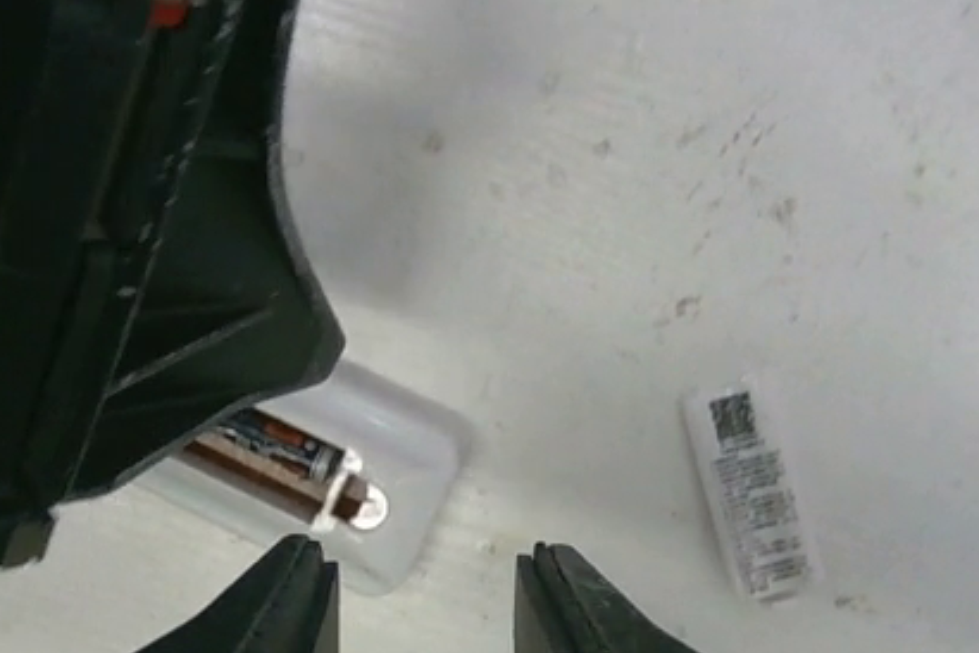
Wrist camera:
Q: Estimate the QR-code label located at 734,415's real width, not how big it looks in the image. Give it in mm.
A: 21 millimeters.
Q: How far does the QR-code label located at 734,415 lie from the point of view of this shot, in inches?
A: 10.6 inches.
